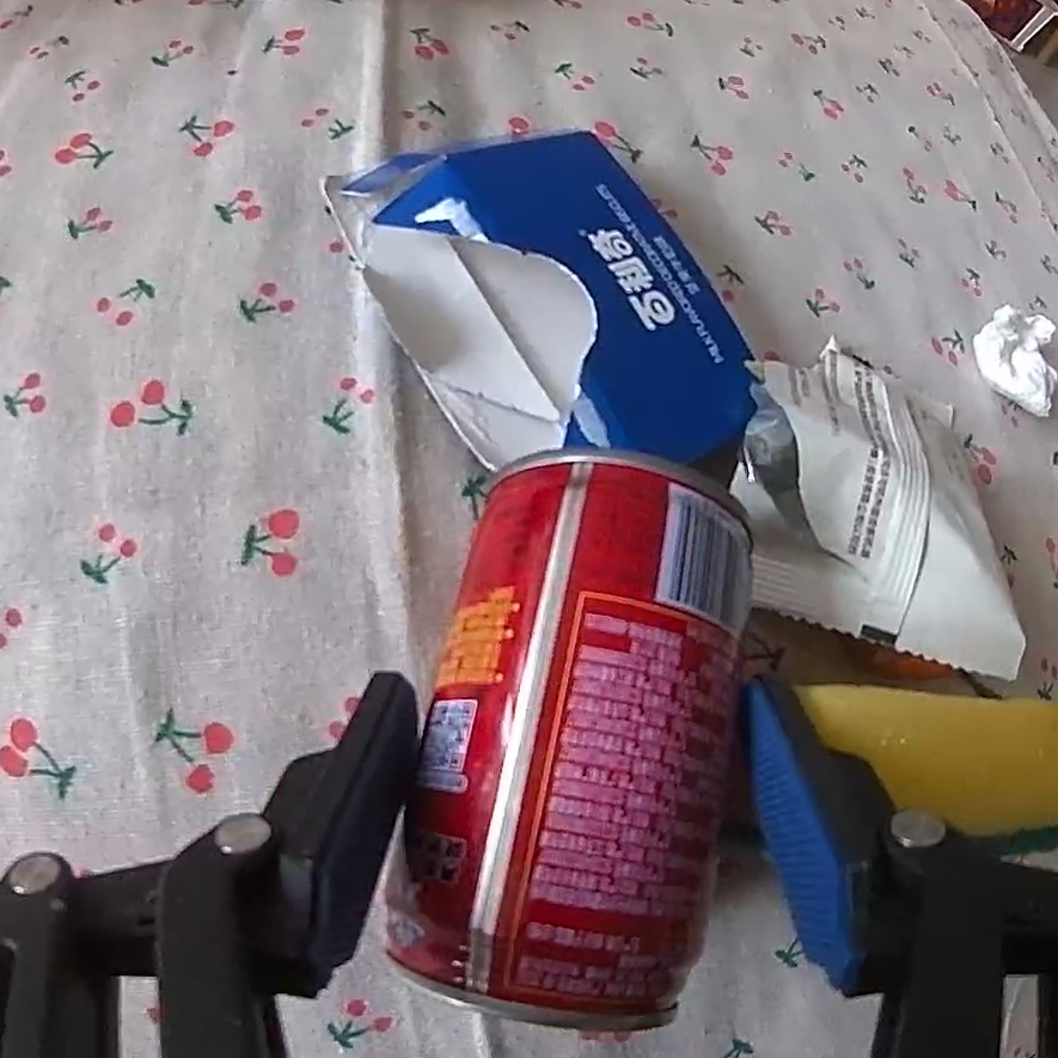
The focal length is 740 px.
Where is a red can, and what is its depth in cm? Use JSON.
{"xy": [549, 891], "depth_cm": 8.3}
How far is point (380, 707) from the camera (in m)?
0.099
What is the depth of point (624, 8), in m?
0.230
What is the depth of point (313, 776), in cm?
8.6
